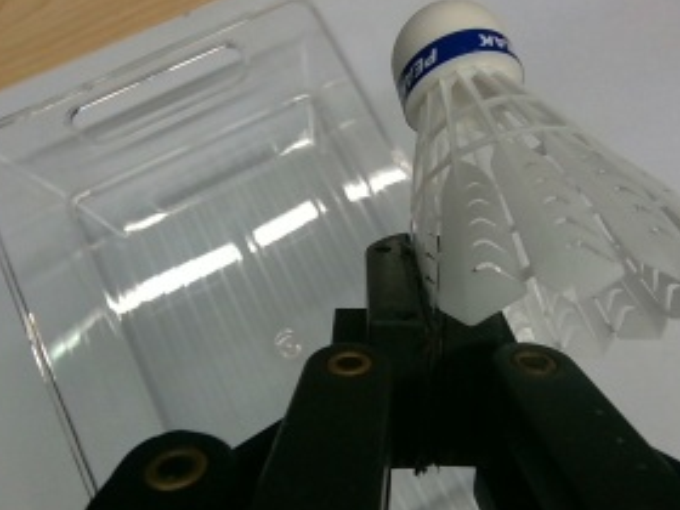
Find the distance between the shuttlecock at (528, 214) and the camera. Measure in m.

0.083 m.

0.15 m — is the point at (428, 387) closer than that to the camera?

Yes.

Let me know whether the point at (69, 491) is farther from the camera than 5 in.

Yes.

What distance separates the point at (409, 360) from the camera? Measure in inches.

3.3 in.

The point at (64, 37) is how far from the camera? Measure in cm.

34.9 cm.

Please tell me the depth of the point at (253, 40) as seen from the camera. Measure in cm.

31.3 cm.

